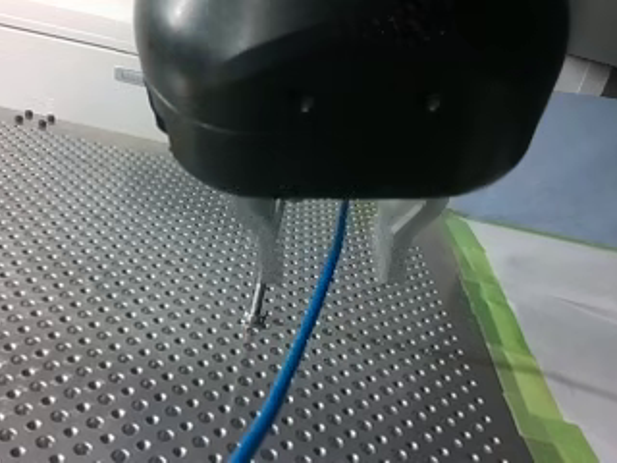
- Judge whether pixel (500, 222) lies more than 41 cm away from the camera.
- Yes
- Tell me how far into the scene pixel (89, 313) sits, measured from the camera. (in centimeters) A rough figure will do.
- Depth: 41 cm.
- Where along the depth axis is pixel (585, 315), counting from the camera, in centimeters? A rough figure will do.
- 62 cm, roughly.
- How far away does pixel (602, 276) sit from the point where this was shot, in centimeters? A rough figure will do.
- It's roughly 75 cm from the lens.
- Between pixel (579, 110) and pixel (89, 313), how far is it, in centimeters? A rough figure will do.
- Roughly 109 cm.
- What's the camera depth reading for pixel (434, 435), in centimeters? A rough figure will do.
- Somewhere near 38 cm.
